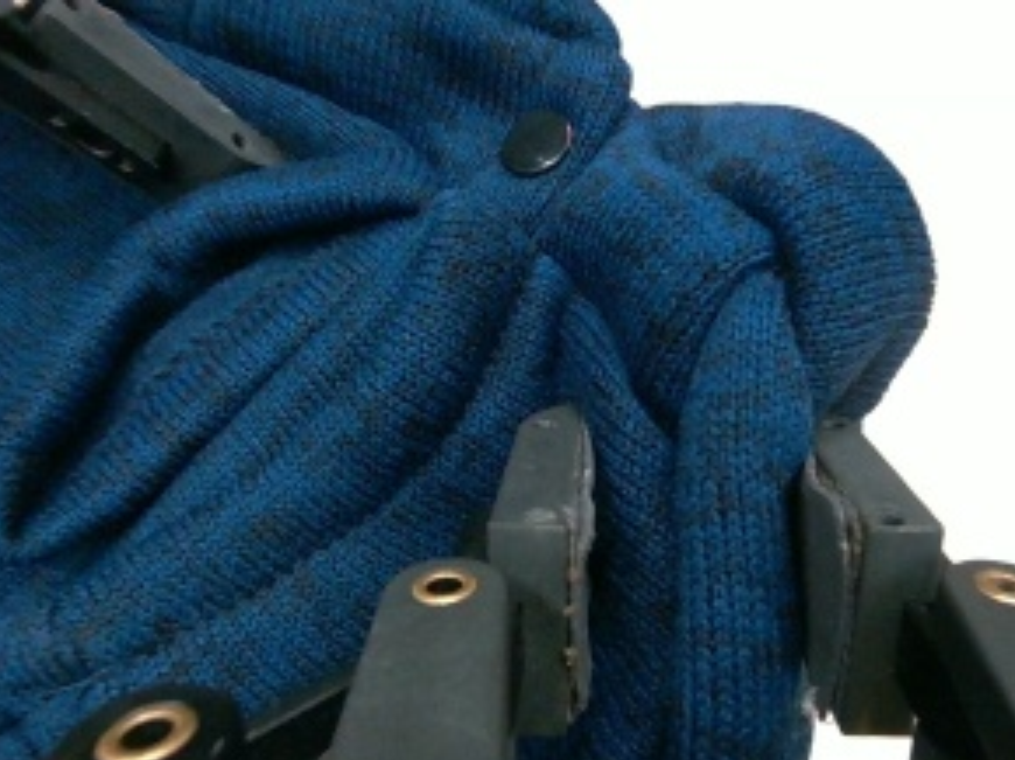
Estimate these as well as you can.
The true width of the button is 11 millimetres.
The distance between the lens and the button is 110 millimetres.
